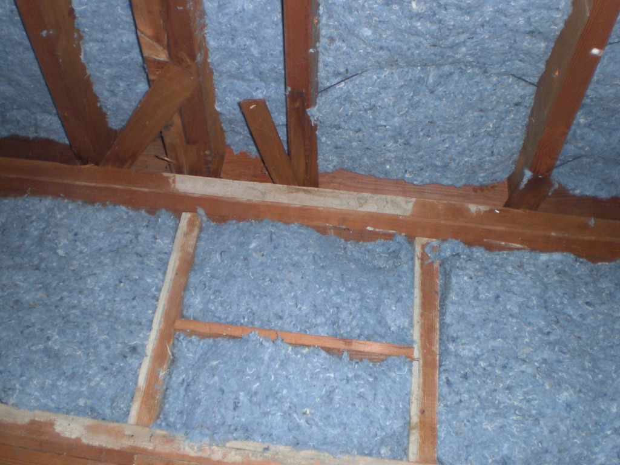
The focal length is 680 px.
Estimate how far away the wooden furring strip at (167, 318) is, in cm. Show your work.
Endpoints: (192, 212), (140, 426)
Actual size ~ 35.8 cm
Apparent size = sqrt((192 - 140)**2 + (426 - 212)**2) = 220 px
Distance from the camera = focal length * actual size / apparent size = 680 * 35.8 / 220 = 110.7 cm
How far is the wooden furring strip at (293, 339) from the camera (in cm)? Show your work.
Endpoints: (175, 324), (413, 354)
Actual size ~ 37.9 cm
Apparent size = sqrt((413 - 175)**2 + (354 - 324)**2) = 240 px
Distance from the camera = focal length * actual size / apparent size = 680 * 37.9 / 240 = 107.4 cm
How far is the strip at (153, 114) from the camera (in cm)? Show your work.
Endpoints: (187, 66), (113, 167)
Actual size ~ 21.0 cm
Apparent size = sqrt((187 - 113)**2 + (167 - 66)**2) = 125 px
Distance from the camera = focal length * actual size / apparent size = 680 * 21.0 / 125 = 114.2 cm
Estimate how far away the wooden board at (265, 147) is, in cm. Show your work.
Endpoints: (250, 99), (286, 185)
Actual size ~ 15.7 cm
Apparent size = sqrt((286 - 250)**2 + (185 - 99)**2) = 93 px
Distance from the camera = focal length * actual size / apparent size = 680 * 15.7 / 93 = 114.8 cm
